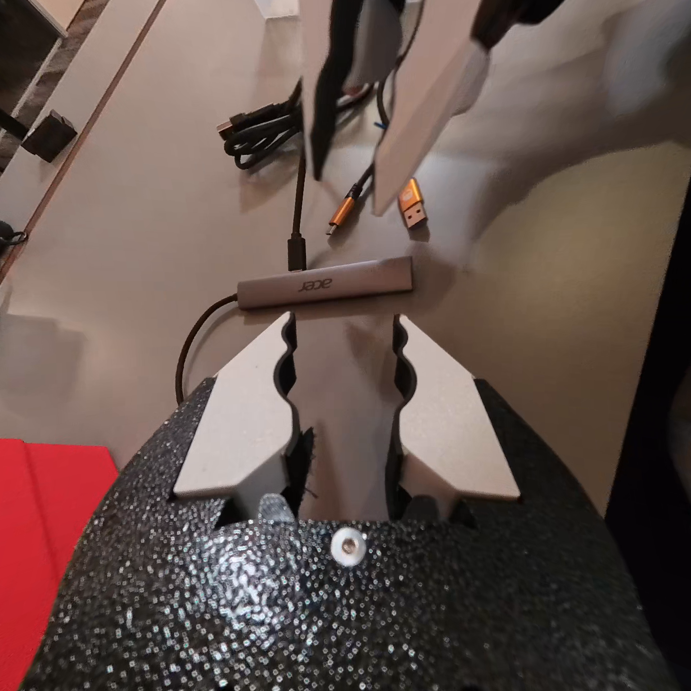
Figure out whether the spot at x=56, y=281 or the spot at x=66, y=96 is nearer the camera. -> the spot at x=56, y=281
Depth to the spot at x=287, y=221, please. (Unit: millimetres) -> 220 mm
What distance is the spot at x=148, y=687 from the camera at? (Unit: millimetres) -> 37 mm
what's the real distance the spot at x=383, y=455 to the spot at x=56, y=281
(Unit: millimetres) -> 379 mm
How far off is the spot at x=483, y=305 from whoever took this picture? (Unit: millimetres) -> 157 mm
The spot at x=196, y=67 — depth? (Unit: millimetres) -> 326 mm
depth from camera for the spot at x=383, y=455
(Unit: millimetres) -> 154 mm
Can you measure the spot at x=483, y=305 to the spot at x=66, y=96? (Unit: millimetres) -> 656 mm
